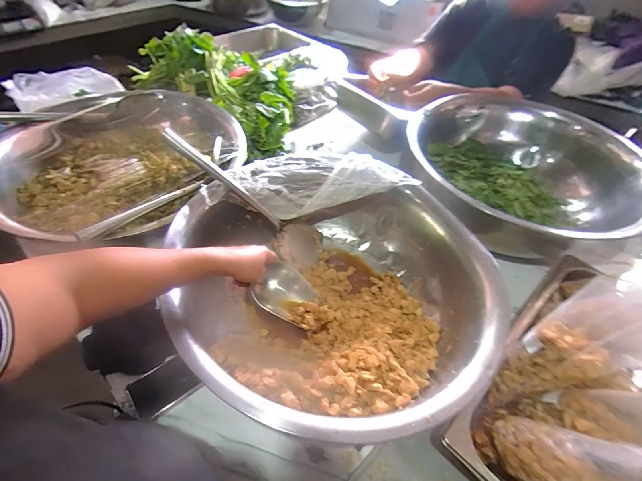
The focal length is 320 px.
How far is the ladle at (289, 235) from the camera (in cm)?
67.2
